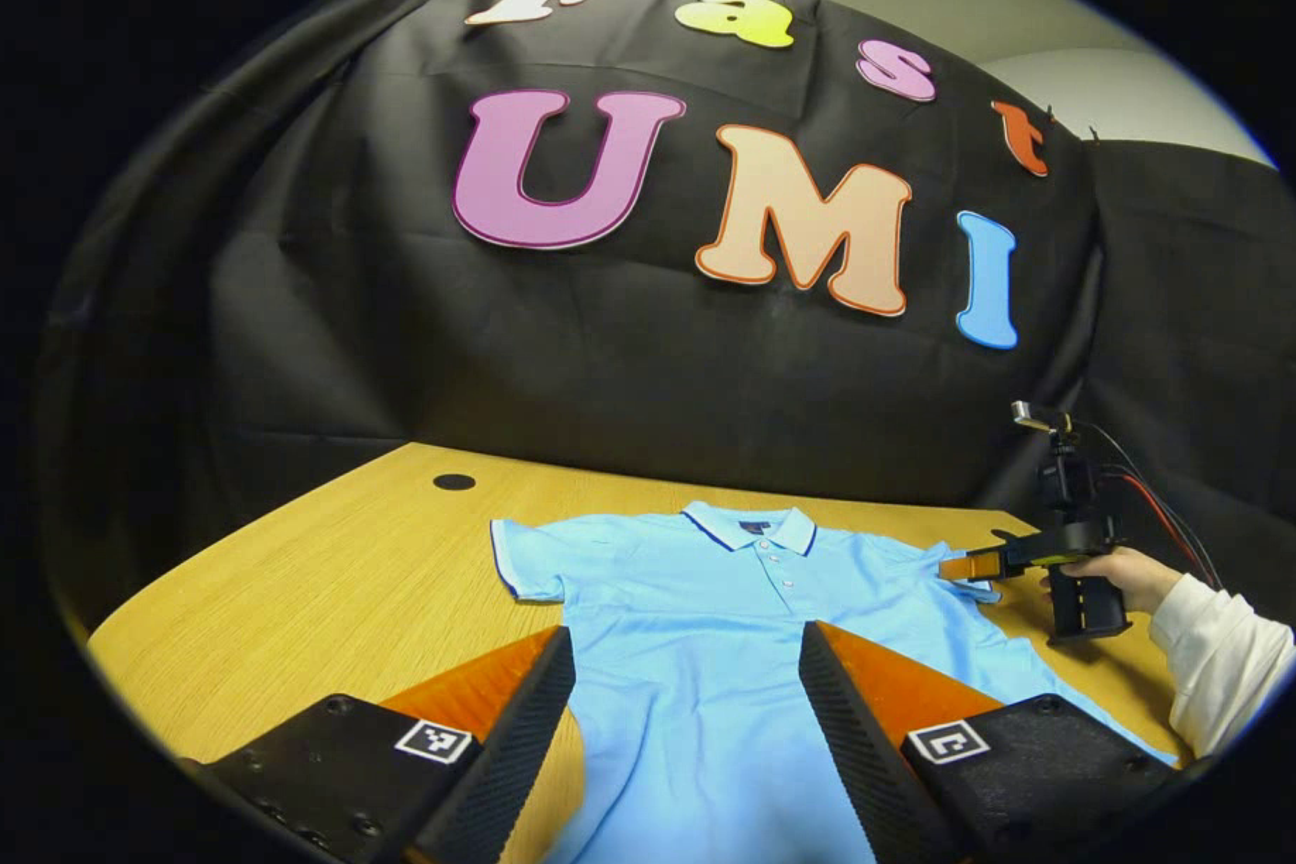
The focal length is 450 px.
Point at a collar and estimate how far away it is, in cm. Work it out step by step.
Pixel: (789, 531)
Endpoints: (695, 524), (815, 533)
Span in the image = sqrt((815 - 695)**2 + (533 - 524)**2) = 120 px
True span ~ 13.9 cm
Depth = focal length * true span / span in the image = 450 * 13.9 / 120 = 52.1 cm
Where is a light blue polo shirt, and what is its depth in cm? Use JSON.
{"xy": [671, 637], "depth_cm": 28.7}
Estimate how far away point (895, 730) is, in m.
0.077
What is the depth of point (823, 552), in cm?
46.4
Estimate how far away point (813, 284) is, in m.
0.581
